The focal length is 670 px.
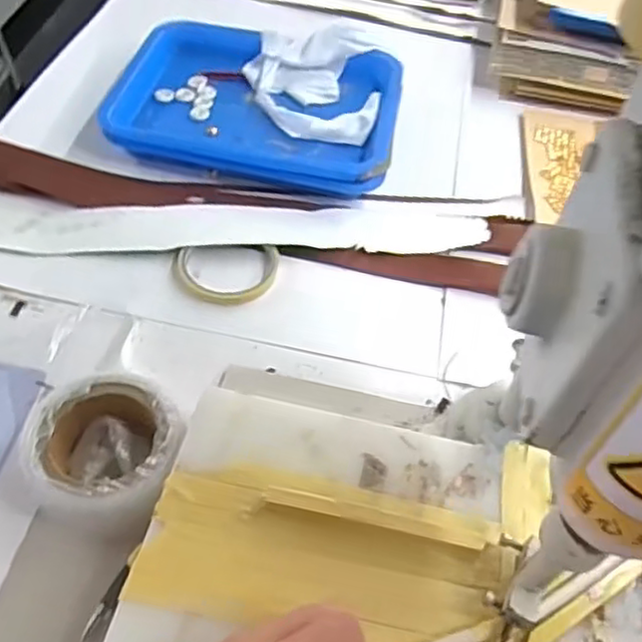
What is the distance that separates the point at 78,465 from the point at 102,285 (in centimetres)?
16.5

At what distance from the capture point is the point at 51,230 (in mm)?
593

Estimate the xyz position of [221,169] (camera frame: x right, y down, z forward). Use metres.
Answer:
(-0.097, -0.148, 0.665)

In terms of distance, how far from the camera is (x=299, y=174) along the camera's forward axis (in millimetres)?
664

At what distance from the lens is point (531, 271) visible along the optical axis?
0.241m

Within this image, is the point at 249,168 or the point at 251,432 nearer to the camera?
the point at 251,432

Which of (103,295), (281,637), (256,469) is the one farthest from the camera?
(103,295)

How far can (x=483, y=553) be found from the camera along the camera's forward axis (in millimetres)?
393

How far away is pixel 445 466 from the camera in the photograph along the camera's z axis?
1.417 feet

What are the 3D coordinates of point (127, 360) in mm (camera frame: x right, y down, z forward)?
(-150, 31, 522)

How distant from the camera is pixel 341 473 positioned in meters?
0.422

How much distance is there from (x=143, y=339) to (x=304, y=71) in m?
0.364

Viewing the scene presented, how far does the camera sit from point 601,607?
1.239ft

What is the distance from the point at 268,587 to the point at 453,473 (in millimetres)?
137

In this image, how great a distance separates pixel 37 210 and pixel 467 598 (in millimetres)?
478

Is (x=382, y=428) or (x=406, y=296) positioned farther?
(x=406, y=296)

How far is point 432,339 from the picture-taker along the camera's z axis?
569 mm

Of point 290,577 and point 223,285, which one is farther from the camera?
point 223,285

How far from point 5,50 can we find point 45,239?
1.346 metres

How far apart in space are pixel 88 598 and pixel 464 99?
0.643 metres

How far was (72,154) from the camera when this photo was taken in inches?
26.04

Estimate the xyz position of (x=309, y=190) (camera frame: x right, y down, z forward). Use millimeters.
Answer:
(-11, -127, 658)

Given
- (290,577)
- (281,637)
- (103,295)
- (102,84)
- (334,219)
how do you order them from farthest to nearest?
(102,84)
(334,219)
(103,295)
(290,577)
(281,637)
